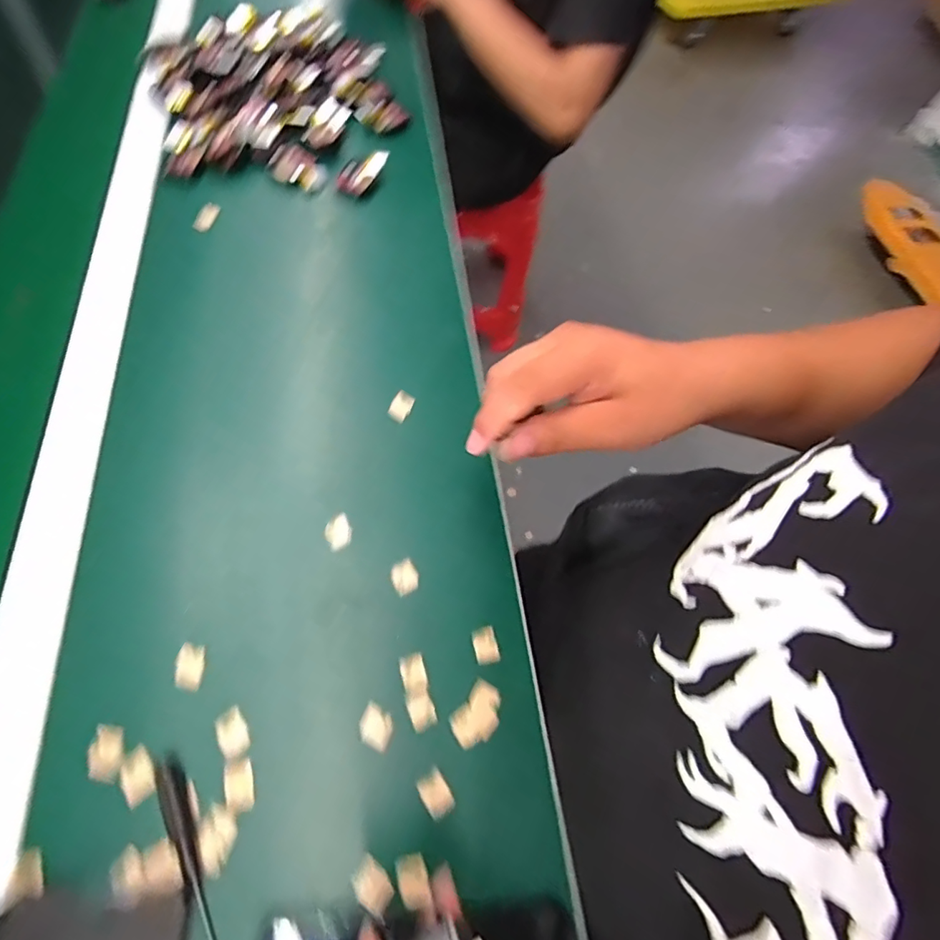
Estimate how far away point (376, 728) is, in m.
0.32
